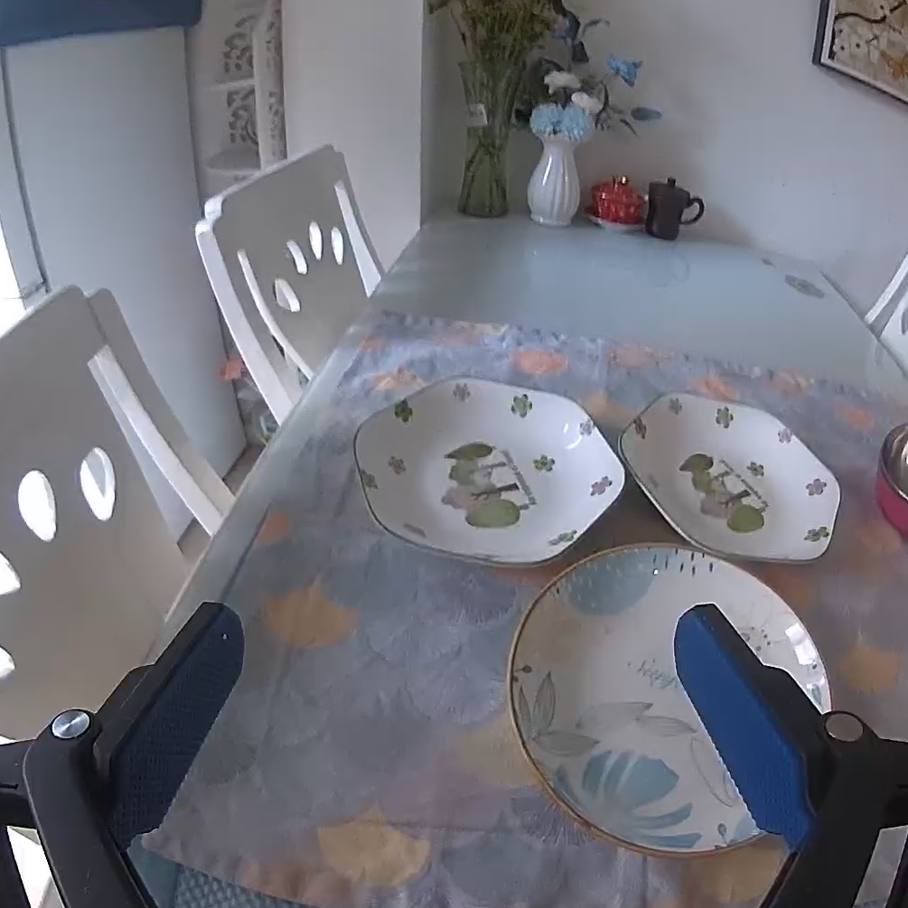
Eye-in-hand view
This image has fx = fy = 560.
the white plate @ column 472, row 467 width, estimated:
20.4 cm
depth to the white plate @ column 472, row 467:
44.5 cm
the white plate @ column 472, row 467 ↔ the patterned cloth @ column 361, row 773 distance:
25.3 cm
